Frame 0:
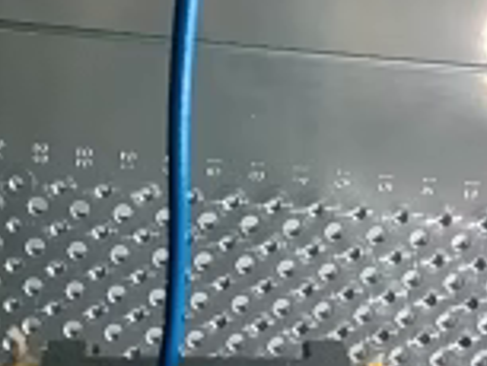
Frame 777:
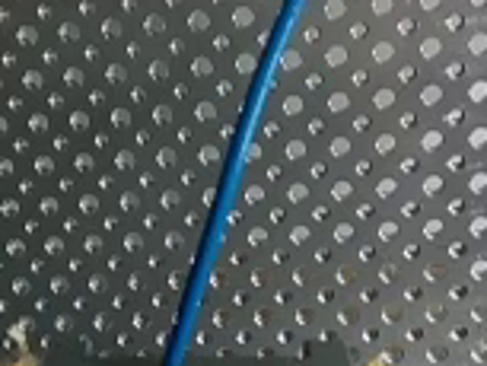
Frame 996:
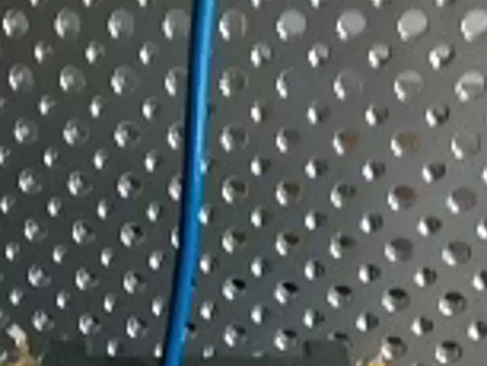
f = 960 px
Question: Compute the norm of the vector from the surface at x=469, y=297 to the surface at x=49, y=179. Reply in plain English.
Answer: Around 16.3 centimetres, point to point.

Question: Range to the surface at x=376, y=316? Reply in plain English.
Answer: The camera is 36.1 centimetres from the surface at x=376, y=316.

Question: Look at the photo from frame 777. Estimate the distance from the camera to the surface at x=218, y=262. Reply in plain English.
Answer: Close to 45.5 centimetres.

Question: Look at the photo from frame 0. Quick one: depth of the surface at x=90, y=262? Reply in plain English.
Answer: Approximately 44.9 centimetres.

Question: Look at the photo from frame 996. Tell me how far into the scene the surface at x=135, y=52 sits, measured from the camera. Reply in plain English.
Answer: 34.5 centimetres from the camera.

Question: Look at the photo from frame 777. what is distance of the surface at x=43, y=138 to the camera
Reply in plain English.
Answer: The depth is 45.1 centimetres.

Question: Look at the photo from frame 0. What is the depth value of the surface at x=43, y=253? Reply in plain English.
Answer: About 44.6 centimetres.

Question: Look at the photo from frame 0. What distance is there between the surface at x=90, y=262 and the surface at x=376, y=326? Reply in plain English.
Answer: Roughly 14.2 centimetres.

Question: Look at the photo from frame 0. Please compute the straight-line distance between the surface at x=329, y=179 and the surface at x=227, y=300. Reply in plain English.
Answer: Looks like 7.5 centimetres.

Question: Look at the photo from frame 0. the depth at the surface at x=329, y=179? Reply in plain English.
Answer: Approximately 44.8 centimetres.

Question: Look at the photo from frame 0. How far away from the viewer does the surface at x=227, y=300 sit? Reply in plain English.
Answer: Looks like 45.7 centimetres.

